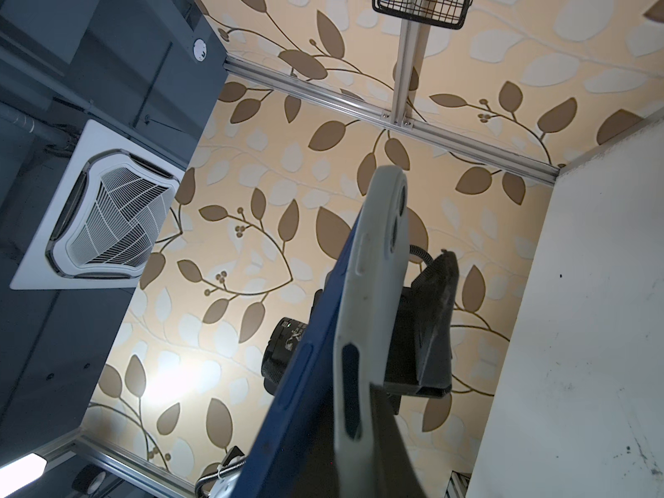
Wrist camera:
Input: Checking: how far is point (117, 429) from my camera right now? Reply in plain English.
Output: Looking through the camera, point (117, 429) is about 77.6 centimetres away.
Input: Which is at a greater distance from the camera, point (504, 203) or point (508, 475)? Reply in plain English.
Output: Depth comparison of point (504, 203) and point (508, 475): the farther is point (504, 203).
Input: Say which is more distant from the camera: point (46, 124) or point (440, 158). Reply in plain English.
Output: Looking at point (46, 124) and point (440, 158), the one further back is point (46, 124).
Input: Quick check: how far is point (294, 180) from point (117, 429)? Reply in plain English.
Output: Taking depth into account, point (294, 180) and point (117, 429) are 76.5 centimetres apart.
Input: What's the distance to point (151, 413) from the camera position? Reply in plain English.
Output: Seen from the camera, point (151, 413) lies at a depth of 76.9 centimetres.
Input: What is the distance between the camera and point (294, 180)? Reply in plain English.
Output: Looking through the camera, point (294, 180) is about 78.7 centimetres away.
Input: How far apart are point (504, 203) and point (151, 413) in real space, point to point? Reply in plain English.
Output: Point (151, 413) lies at a distance from point (504, 203) of about 105.5 centimetres.
